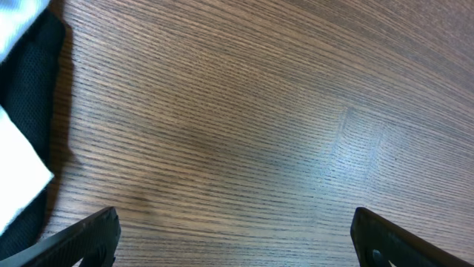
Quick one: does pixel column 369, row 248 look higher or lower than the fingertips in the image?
lower

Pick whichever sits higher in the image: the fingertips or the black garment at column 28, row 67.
the black garment at column 28, row 67

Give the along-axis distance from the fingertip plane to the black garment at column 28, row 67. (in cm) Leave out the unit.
2

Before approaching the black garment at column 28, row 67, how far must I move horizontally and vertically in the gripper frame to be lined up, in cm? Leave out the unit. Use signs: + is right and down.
(-8, -6)

